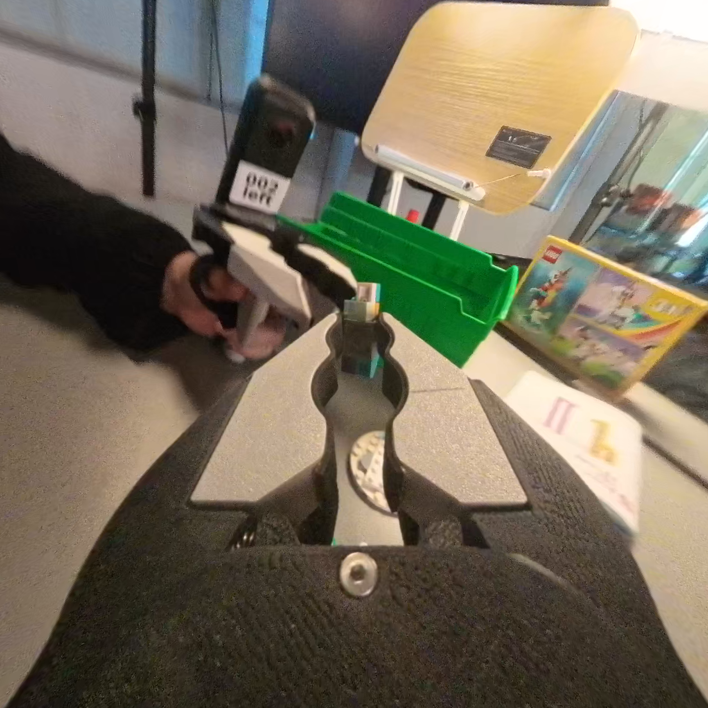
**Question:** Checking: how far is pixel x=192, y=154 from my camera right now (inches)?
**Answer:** 90.8 in

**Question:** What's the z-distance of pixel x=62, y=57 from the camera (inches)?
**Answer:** 70.8 in

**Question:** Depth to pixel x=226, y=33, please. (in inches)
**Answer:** 80.6 in

